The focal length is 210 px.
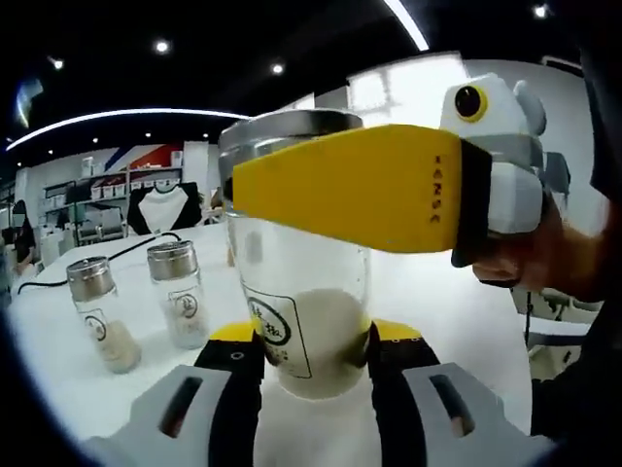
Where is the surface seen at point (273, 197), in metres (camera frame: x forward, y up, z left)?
(0.056, 0.010, 0.012)

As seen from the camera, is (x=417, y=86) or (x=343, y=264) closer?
(x=343, y=264)

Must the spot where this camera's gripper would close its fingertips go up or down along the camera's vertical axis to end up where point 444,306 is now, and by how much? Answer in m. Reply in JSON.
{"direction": "down", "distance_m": 0.032}

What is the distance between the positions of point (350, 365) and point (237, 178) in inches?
3.60

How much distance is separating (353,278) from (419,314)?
0.530 ft

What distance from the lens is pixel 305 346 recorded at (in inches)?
2.83

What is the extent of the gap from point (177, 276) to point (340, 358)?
0.459 feet

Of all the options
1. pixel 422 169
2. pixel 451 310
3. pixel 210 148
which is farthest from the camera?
pixel 210 148

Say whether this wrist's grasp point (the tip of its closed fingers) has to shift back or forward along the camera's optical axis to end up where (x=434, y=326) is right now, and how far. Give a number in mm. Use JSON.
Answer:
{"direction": "forward", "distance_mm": 34}

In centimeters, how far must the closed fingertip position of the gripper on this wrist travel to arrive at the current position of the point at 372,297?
13.2

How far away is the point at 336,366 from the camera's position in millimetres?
77

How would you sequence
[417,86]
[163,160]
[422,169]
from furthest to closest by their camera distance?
[163,160]
[417,86]
[422,169]

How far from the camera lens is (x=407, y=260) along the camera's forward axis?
1.148 ft

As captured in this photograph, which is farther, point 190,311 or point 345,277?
point 190,311

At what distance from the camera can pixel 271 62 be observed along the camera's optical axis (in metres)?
2.27

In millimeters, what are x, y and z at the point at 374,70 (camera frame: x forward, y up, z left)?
(1959, 2098, -739)

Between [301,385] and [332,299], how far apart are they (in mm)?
57

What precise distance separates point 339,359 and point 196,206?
1.22 m

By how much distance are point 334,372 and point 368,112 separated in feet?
9.24

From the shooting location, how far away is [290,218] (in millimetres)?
55

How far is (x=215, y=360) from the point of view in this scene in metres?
0.07

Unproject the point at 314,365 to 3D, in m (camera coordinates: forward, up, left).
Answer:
(0.075, -0.057, 0.001)

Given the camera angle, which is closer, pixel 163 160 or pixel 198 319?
pixel 198 319

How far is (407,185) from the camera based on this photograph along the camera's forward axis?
4.0cm

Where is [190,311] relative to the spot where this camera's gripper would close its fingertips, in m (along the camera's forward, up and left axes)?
(0.020, -0.018, 0.108)

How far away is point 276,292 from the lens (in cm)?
6.7

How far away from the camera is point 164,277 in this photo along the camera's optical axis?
0.430 feet
